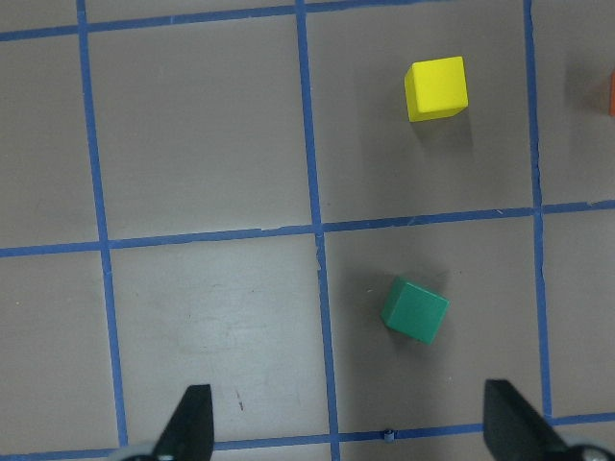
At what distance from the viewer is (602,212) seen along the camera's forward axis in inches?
18.68

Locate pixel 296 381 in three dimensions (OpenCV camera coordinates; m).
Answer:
(-0.021, 0.170, 0.501)

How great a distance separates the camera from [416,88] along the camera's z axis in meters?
0.427

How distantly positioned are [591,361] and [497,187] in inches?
8.74

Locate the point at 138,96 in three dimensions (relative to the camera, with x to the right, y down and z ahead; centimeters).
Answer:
(-18.5, -13.9, 47.0)

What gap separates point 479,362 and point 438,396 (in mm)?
59

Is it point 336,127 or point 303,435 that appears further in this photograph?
point 303,435

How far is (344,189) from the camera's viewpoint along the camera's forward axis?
47.9cm

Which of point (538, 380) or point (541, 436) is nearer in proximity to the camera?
point (541, 436)

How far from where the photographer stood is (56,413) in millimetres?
510

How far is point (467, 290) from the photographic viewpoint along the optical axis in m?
0.487

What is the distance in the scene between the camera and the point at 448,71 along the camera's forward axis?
0.422 meters

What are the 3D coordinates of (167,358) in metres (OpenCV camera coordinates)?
(-0.164, 0.144, 0.500)

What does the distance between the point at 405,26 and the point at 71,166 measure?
1.245ft

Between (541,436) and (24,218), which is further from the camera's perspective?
(24,218)

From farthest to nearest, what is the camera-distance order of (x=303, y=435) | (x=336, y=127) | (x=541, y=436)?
(x=303, y=435) → (x=336, y=127) → (x=541, y=436)

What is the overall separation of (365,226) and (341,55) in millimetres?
179

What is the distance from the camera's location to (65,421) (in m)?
0.511

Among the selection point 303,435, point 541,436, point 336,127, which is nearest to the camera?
point 541,436

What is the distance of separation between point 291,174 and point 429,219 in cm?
15.4

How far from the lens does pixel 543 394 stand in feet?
1.638

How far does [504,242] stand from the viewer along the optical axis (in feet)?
1.576

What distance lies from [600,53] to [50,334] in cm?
65.8
